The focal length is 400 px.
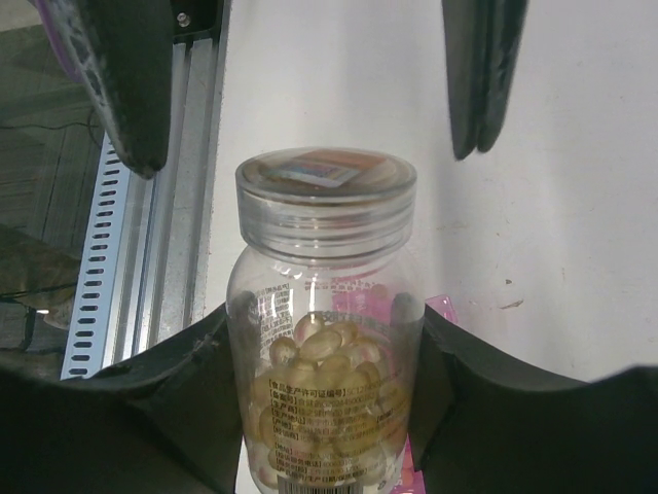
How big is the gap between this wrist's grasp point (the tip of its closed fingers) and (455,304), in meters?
0.16

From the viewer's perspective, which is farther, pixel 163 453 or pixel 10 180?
pixel 10 180

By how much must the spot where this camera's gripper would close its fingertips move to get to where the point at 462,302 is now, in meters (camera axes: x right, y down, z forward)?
(0.094, 0.019, 0.132)

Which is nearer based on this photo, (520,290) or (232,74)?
(520,290)

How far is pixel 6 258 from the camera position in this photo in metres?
0.73

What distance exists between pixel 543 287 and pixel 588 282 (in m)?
0.03

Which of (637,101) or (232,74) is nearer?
(637,101)

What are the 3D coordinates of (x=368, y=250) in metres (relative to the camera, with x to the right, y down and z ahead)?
(0.007, 0.000, 0.079)

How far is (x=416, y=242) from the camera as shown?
11.82 inches

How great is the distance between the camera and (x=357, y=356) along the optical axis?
0.281 ft

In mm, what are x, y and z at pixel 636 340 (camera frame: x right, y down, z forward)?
(196, 58, 253)

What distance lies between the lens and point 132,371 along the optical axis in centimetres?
7.5

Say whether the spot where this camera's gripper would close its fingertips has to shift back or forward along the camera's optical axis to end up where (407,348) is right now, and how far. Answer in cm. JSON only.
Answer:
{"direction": "back", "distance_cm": 5.4}

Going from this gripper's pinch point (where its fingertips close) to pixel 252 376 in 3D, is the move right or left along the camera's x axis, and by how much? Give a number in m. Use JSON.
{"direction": "left", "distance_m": 0.017}

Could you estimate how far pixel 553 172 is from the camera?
29.3 cm

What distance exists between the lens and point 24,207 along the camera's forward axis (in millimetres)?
1448

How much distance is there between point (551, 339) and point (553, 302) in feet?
0.08

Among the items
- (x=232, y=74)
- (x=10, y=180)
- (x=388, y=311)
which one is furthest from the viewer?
(x=10, y=180)

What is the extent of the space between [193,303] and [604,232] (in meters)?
0.31

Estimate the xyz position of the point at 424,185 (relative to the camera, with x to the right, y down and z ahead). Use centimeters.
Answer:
(7.3, -5.0, 31.1)

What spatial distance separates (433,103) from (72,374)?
14.78 inches

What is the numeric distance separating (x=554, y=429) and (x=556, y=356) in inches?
9.70

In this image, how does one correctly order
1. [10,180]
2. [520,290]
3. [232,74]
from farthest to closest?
[10,180]
[232,74]
[520,290]

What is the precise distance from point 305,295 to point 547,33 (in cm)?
35.8

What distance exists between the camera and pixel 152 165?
0.09 m

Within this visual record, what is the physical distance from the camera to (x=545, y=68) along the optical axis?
31.7 centimetres

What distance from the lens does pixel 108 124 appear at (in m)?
0.08
